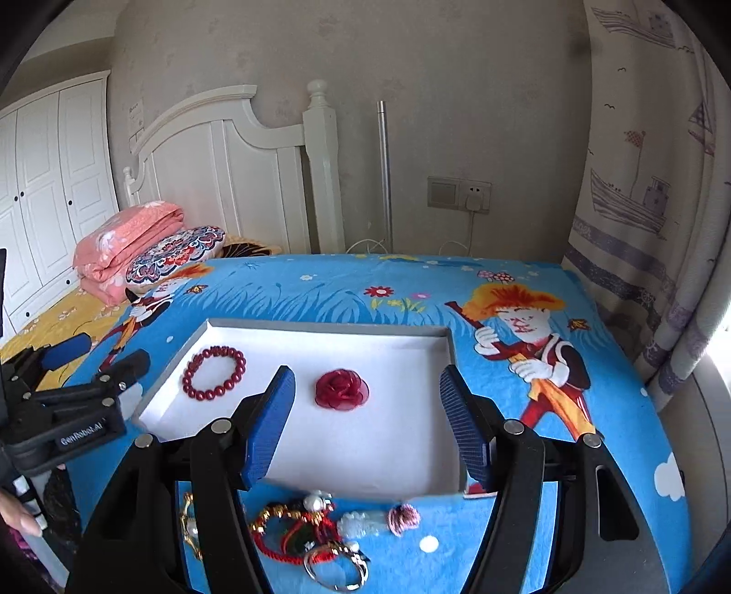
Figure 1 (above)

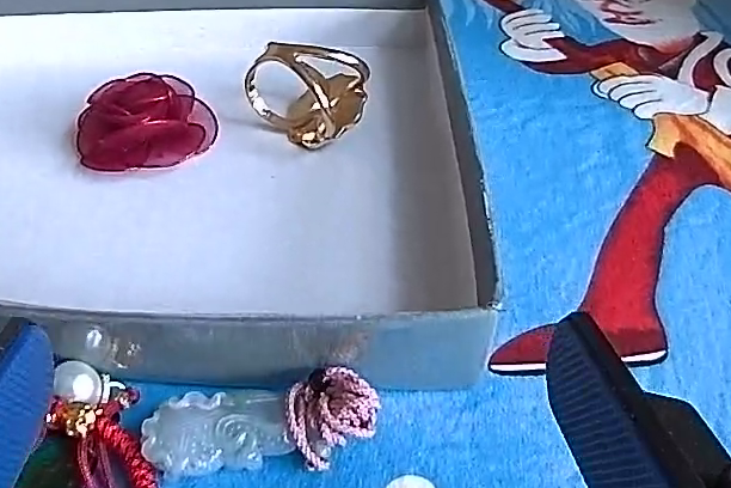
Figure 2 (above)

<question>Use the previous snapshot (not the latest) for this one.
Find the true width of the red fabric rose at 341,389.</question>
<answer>4.8 cm</answer>
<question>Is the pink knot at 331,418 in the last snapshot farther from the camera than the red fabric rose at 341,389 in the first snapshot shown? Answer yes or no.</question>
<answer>no</answer>
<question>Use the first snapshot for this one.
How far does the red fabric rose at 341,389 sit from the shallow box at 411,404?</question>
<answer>6.3 cm</answer>
